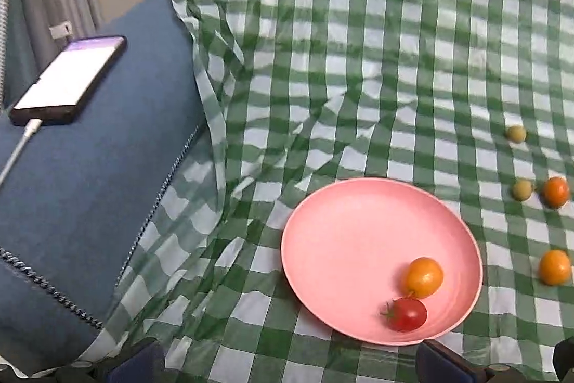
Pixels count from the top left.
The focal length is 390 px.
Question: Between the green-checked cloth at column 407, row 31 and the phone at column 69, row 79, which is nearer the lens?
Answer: The nearer one is the phone.

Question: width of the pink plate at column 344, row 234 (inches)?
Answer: Close to 7.8 in.

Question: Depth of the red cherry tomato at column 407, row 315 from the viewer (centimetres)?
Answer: Approximately 31.9 cm.

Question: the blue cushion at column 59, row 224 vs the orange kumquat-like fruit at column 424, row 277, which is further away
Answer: The orange kumquat-like fruit is further away.

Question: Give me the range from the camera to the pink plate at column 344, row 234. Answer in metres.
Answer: That's 0.396 m.

